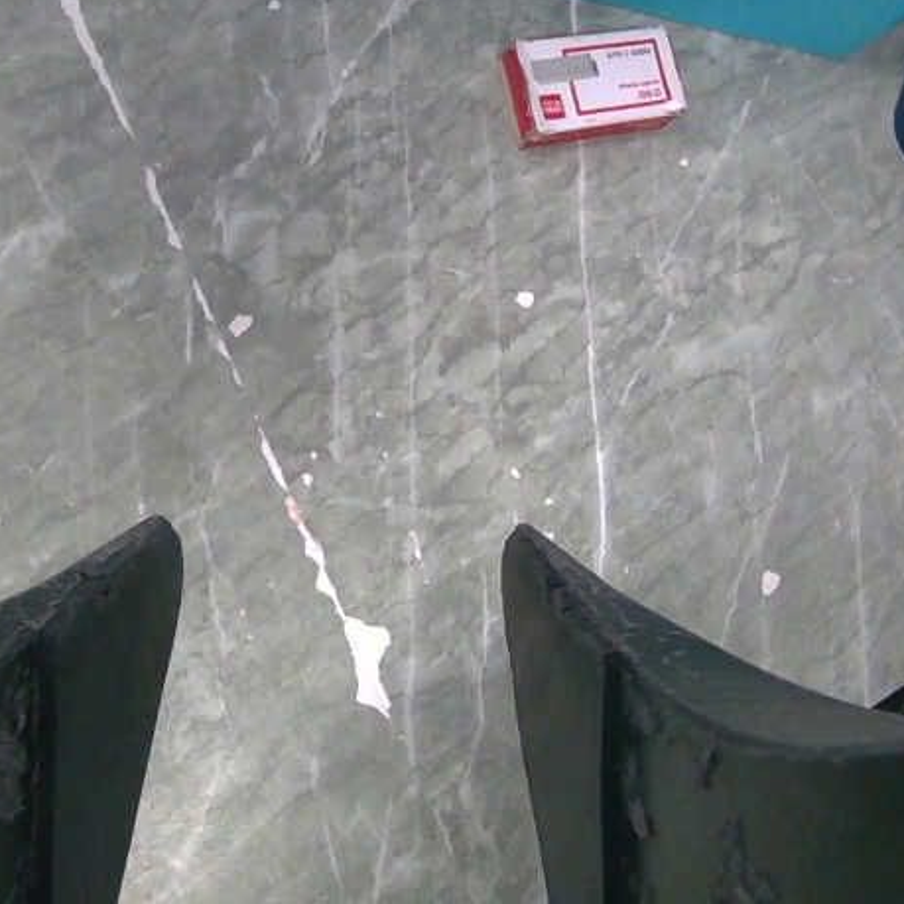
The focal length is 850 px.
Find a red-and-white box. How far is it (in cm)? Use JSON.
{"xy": [593, 81], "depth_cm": 33.2}
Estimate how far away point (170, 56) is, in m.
0.304
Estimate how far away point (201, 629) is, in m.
0.295
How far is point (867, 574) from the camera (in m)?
0.372
